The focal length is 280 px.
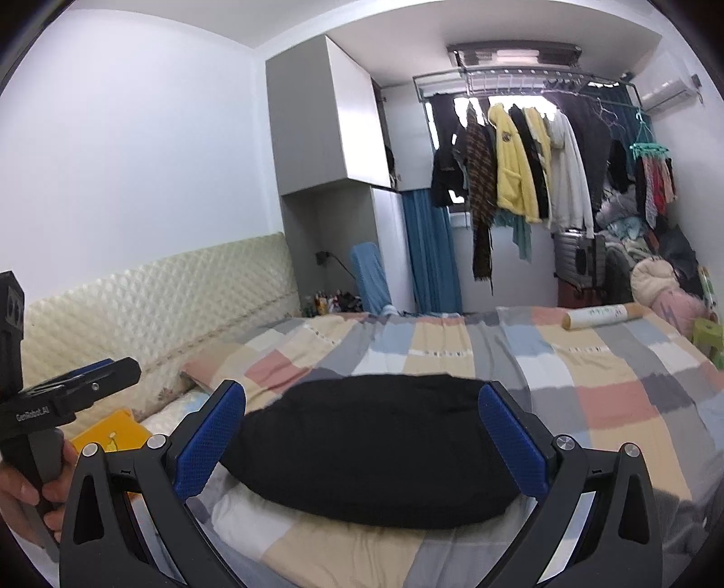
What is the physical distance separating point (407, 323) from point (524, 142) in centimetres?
116.5

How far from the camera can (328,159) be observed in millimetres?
1353

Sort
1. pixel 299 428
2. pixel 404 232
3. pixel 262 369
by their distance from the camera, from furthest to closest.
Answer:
pixel 404 232 → pixel 262 369 → pixel 299 428

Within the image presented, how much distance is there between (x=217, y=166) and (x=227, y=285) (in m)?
0.65

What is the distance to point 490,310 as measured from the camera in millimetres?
2441

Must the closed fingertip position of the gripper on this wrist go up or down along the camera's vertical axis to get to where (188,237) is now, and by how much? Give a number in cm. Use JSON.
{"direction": "up", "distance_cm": 32.6}

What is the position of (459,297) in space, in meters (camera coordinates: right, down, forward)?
(0.926, -0.035, 2.457)

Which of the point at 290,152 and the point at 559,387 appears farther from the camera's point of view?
the point at 290,152

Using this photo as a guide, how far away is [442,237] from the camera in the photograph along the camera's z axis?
2.31 metres

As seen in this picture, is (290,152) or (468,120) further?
(290,152)

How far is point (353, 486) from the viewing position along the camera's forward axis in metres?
0.34

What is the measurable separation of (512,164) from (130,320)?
1867mm

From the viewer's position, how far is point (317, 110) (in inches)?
50.54

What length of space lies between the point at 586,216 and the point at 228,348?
6.176ft

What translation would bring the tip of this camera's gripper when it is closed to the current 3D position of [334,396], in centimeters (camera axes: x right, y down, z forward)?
(-5.0, 14.8, 38.8)

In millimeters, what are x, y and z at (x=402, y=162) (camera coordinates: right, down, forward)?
(370, -1207, 2174)

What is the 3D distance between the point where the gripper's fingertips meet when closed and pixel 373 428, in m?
0.32

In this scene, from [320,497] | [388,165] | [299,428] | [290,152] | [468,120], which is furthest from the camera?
[388,165]

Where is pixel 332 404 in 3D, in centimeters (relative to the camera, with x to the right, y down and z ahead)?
(-4.9, 18.9, 48.4)

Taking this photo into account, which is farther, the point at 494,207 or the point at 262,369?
the point at 494,207

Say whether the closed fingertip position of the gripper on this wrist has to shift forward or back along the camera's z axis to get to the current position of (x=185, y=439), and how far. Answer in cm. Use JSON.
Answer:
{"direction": "back", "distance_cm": 6.2}

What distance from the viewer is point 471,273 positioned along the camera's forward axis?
2.40 meters

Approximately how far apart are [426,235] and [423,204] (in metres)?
0.28

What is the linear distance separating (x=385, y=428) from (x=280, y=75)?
193.2 cm

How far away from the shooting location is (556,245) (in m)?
1.93

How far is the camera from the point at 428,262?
2397mm

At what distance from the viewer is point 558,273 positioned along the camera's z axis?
1991mm
